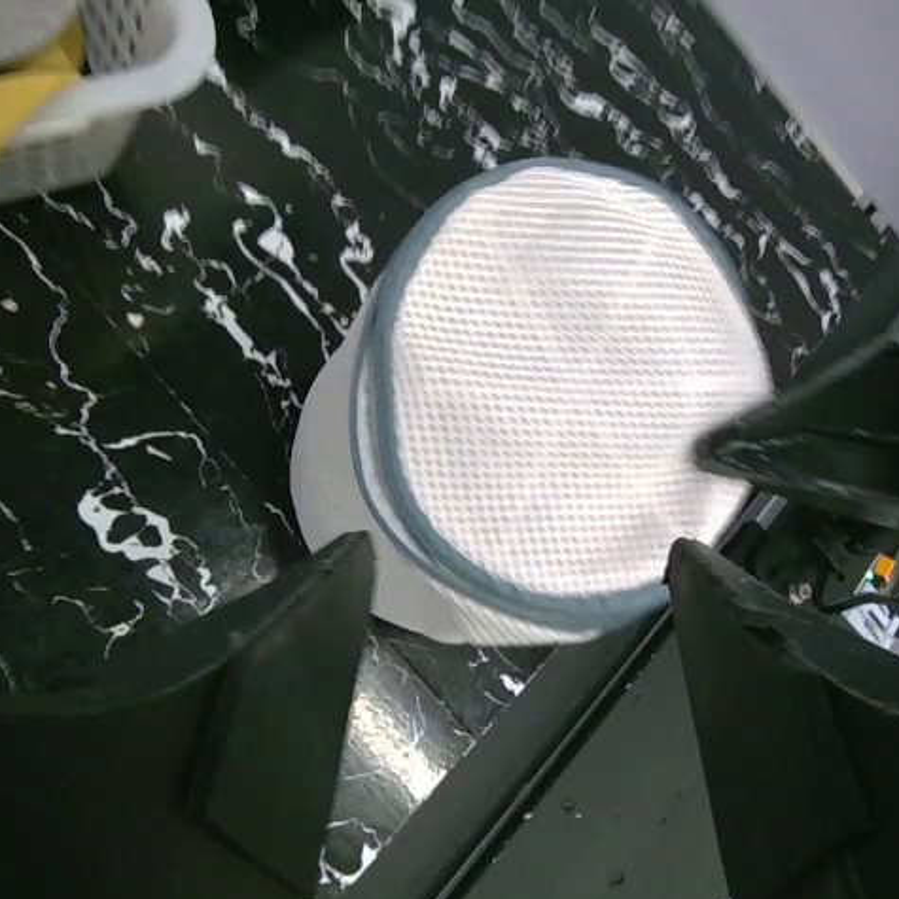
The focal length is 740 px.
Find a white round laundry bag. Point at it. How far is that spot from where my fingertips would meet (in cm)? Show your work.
Where the fingertips would meet: at (523, 557), depth ≈ 14.9 cm
White round laundry bag: at (553, 335), depth ≈ 25.3 cm
Ahead = object depth - fingertip depth = 25.3 - 14.9 = 10.4 cm
Right of the fingertips ≈ 0.9 cm
Down from the fingertips ≈ -6.2 cm
Total distance = sqrt(ahead^2 + right^2 + down^2) = sqrt(10.4^2 + 0.9^2 + (-6.2)^2) = 12.1 cm
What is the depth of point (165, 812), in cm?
6.7
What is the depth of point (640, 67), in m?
0.530
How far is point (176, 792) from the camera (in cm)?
6.9
